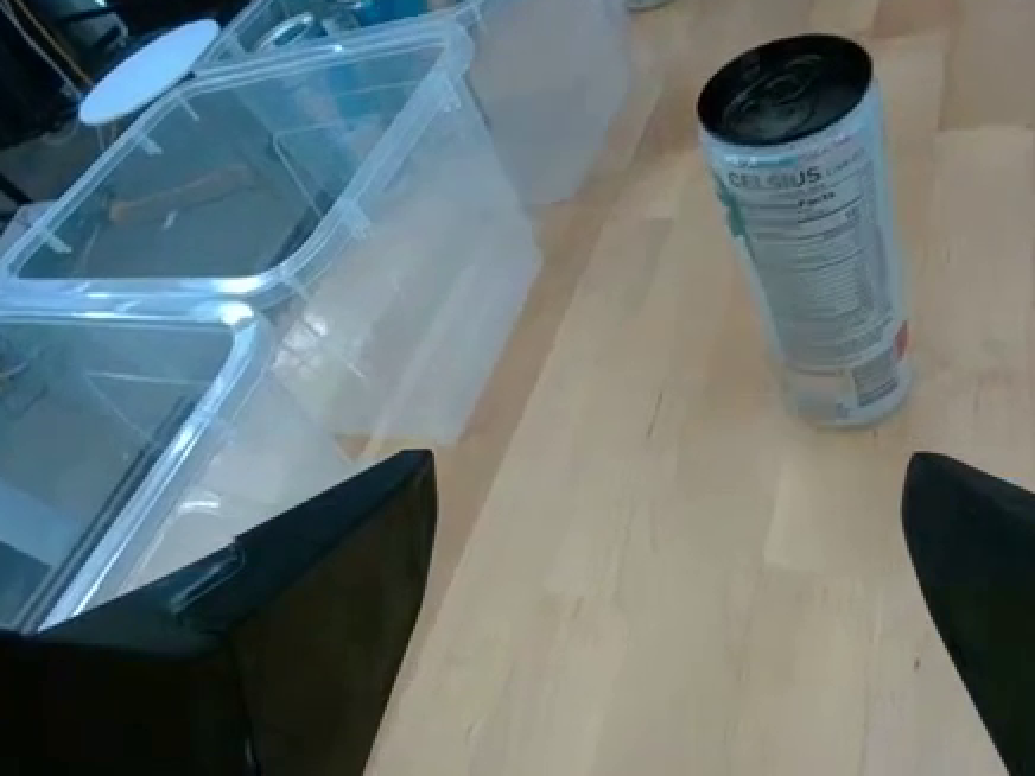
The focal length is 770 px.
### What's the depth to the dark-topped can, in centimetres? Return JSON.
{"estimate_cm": 25.0}

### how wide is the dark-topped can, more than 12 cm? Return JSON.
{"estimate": false}

